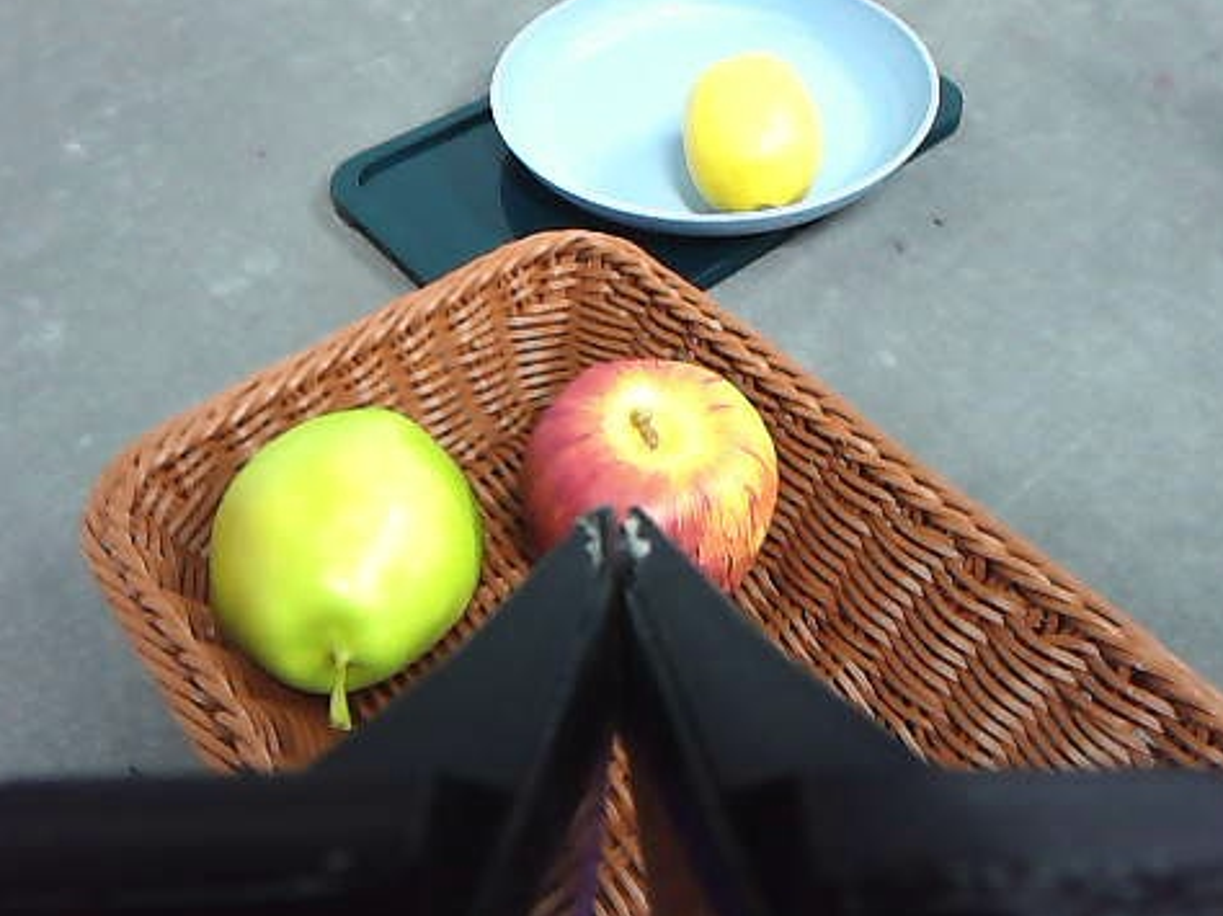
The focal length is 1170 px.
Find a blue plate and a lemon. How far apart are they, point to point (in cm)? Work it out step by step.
Blue plate: at (592, 83), depth ≈ 57.2 cm
Lemon: at (754, 143), depth ≈ 46.4 cm
Offset across the image ≈ 8.0 cm
Depth offset = 57.2 − 46.4 = 10.8 cm
Distance = √(offset across the image² + depth offset²) = √(8.0² + 10.8²) = 13.4 cm
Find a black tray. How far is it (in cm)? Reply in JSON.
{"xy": [437, 194], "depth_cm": 52.4}
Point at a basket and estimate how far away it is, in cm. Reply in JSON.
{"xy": [886, 581], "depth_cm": 33.5}
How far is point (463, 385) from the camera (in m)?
0.41
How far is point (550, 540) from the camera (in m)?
0.33
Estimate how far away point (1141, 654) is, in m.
0.29
